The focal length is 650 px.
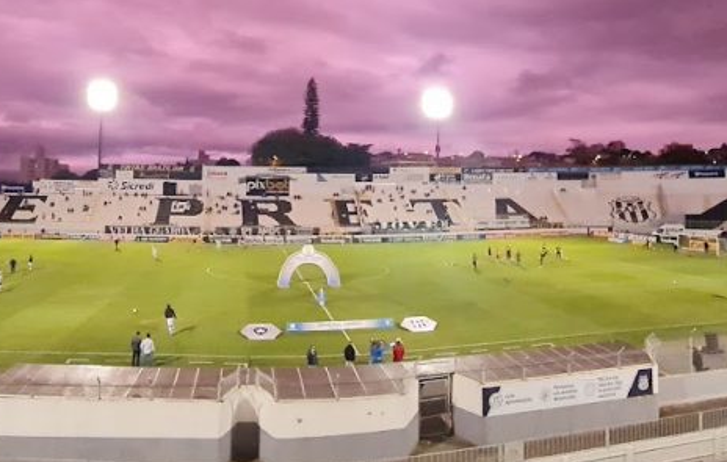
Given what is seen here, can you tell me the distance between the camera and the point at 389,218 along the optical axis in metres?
76.4

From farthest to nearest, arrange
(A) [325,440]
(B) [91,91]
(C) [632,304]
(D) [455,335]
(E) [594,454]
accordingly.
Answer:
1. (B) [91,91]
2. (C) [632,304]
3. (D) [455,335]
4. (A) [325,440]
5. (E) [594,454]

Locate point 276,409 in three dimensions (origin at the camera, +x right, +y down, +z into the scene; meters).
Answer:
(-1.89, 3.70, 14.03)

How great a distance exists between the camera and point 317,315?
93.8ft

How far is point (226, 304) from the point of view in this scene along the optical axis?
30.8m

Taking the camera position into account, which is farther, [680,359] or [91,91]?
[91,91]

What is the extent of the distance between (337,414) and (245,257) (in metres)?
36.0

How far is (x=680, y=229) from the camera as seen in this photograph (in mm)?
63654

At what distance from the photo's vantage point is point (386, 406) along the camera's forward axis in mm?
14696

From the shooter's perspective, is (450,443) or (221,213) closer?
(450,443)

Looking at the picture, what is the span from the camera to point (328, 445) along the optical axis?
565 inches

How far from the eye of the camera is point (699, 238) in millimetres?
55221

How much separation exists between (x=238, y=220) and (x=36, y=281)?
1439 inches

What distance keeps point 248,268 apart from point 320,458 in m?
29.6

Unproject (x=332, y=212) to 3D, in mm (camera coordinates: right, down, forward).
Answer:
(-3867, -2413, 76551)

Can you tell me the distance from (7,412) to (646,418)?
1449cm

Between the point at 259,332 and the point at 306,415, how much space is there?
1055 centimetres

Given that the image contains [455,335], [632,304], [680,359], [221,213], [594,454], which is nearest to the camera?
[594,454]

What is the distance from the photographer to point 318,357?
21.9 m

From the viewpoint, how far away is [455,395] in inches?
649

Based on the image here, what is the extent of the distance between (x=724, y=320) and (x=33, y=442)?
2597 cm

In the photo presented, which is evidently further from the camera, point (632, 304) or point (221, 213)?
point (221, 213)

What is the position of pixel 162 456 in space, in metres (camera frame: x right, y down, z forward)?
(-4.27, 4.67, 13.89)
